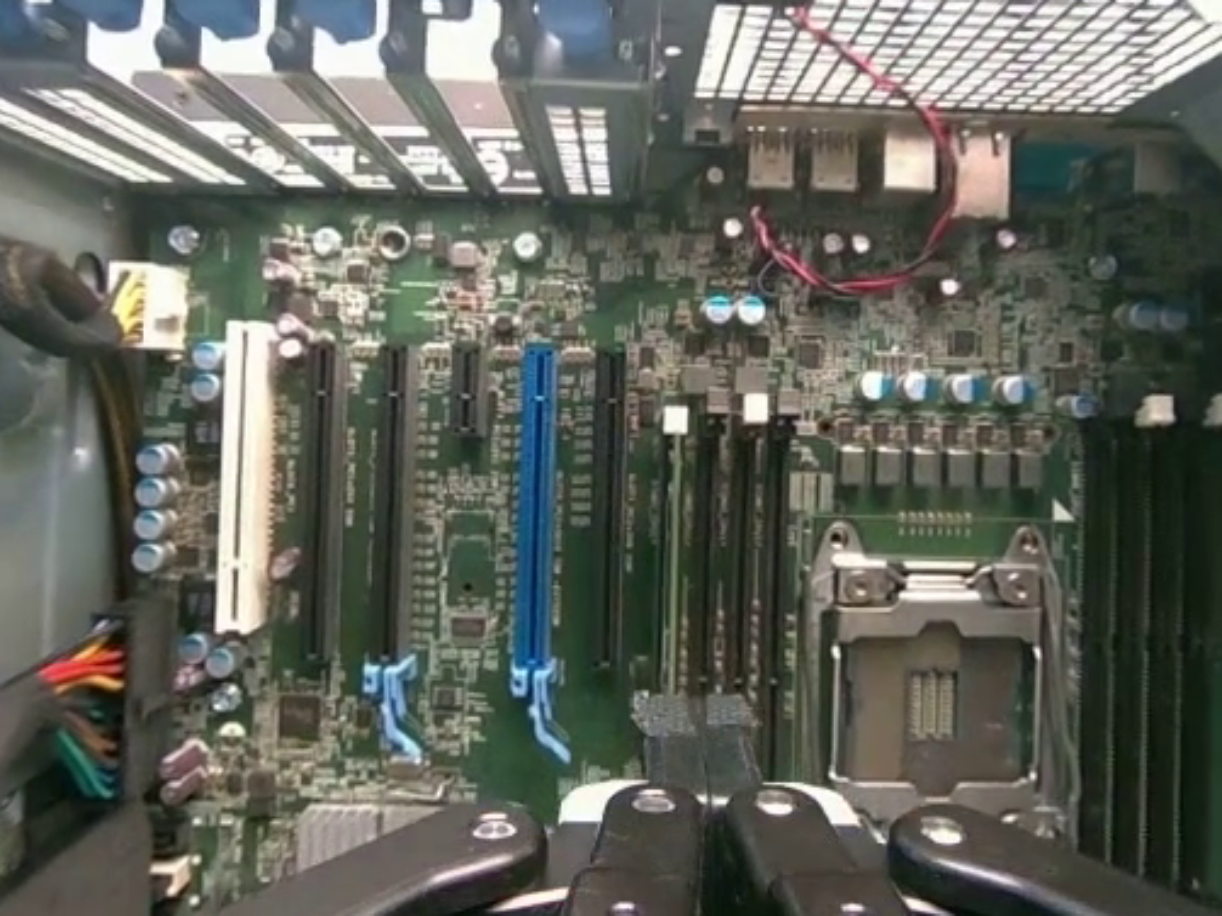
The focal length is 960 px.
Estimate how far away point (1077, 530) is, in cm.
28.2
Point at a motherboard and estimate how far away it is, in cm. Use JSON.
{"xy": [511, 472], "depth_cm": 27.9}
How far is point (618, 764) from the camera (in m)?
0.28
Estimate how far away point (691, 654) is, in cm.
27.6
